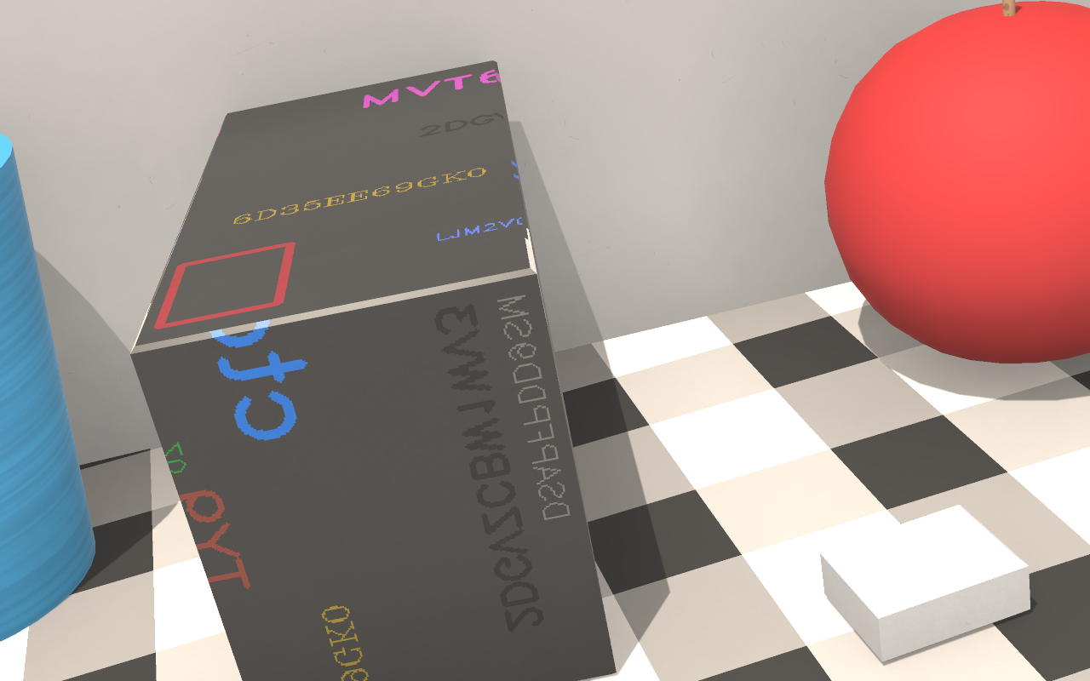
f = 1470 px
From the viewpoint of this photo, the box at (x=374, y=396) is 22.9 cm away.
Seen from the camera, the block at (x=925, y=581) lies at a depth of 24.6 cm.
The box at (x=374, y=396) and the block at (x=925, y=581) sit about 9.8 cm from each other.
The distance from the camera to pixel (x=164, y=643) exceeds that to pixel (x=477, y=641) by 3.9 cm.
